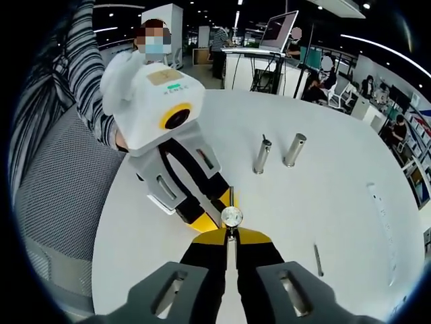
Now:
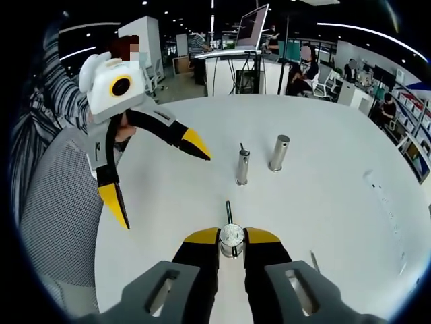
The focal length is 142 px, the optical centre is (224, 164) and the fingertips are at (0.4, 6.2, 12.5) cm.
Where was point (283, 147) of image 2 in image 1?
[300, 145]
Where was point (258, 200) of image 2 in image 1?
[271, 190]
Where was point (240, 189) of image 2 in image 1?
[256, 177]
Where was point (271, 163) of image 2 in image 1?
[285, 158]
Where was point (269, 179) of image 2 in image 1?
[283, 173]
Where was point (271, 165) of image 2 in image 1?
[285, 160]
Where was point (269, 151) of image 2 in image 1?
[284, 147]
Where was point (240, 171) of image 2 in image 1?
[258, 160]
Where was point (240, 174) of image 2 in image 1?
[258, 163]
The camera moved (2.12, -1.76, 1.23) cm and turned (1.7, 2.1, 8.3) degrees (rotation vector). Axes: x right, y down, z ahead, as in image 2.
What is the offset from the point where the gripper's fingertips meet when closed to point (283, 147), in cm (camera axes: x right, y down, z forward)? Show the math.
In image 1: (300, 145)
Lens distortion: too large to triangulate
Depth by eye ~ 19.9 cm
Right of the camera ~ 8.9 cm
Down from the camera ~ -2.5 cm
From the fingertips = (right, down, depth) - fingertips = (8.9, -2.5, 19.9) - (0.4, 6.2, 12.5) = (8.5, -8.7, 7.4) cm
Between the fingers? no
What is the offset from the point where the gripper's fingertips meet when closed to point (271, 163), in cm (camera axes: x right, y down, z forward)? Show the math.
In image 1: (285, 158)
Lens distortion: small
With the camera's turn undone = (285, 158) rotated by (-1.7, -2.1, -8.3) degrees = (278, 154)
Parallax in y = 154 - 163 = -9 px, too small to triangulate
Depth by eye ~ 23.7 cm
Right of the camera ~ 8.0 cm
Down from the camera ~ -0.1 cm
From the fingertips = (right, down, depth) - fingertips = (8.0, -0.1, 23.7) - (0.4, 6.2, 12.5) = (7.6, -6.3, 11.2) cm
Between the fingers? no
